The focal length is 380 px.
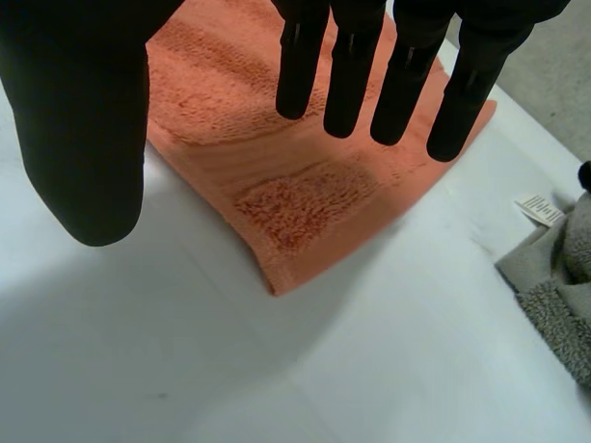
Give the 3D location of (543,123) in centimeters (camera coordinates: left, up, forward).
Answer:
(-33.4, 13.2, 50.9)

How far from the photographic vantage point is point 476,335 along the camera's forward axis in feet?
0.59

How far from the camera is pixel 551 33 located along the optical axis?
1.540 feet

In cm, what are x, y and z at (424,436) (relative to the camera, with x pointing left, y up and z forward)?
(-4.8, -8.0, 13.9)

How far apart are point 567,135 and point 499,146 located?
23.8 cm

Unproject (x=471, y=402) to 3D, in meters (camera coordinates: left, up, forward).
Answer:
(-0.073, -0.075, 0.157)

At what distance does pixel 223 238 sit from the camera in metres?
0.15

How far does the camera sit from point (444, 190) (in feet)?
0.79

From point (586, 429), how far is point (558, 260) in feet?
0.30

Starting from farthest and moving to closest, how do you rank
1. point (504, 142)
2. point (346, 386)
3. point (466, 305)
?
point (504, 142) > point (466, 305) > point (346, 386)

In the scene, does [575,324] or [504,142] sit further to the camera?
[504,142]

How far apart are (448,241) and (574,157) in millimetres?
404

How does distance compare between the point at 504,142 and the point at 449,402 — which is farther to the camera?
the point at 504,142

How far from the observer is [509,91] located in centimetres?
51.9

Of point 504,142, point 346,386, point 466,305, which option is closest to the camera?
point 346,386

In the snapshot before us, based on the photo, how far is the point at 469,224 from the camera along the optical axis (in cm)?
23.0

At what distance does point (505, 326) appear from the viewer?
190 mm

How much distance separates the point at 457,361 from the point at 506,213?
0.14 m

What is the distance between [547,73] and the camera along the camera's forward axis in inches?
19.16

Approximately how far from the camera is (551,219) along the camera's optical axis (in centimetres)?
27.9

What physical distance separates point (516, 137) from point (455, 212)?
22.6 centimetres

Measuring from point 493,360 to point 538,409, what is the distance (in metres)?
0.03
